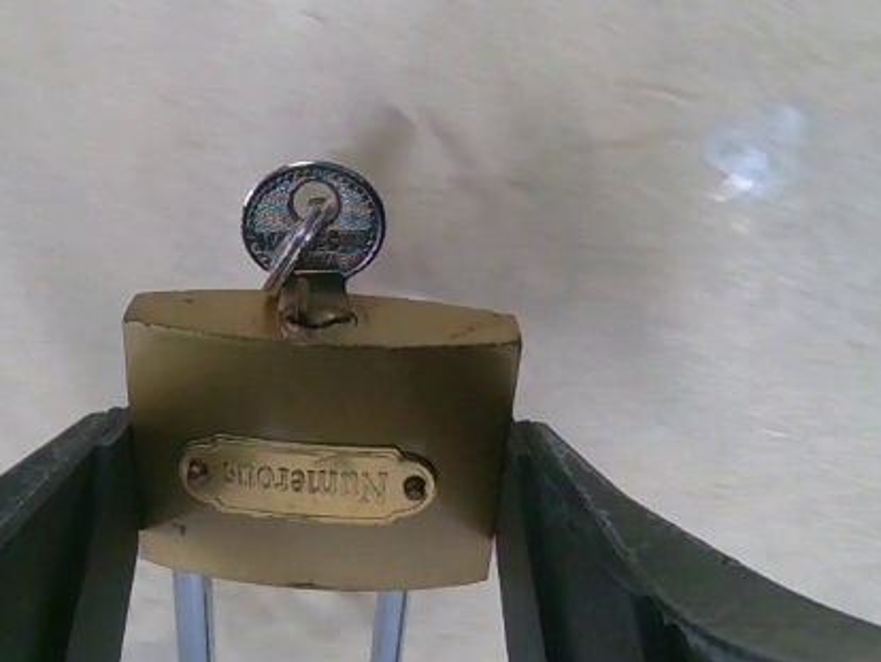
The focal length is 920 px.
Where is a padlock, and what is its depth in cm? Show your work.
Pixel: (316, 396)
Edge pixels: (142, 490), (501, 467)
Apparent span = sqrt((501 - 142)^2 + (490 - 467)^2) = 360 px
Real span ≈ 5.3 cm
Distance from the camera = focal length * real span / apparent span = 920 * 5.3 / 360 = 13.5 cm
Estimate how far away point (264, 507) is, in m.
0.131
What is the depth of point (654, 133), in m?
0.170
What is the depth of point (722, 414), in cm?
18.6
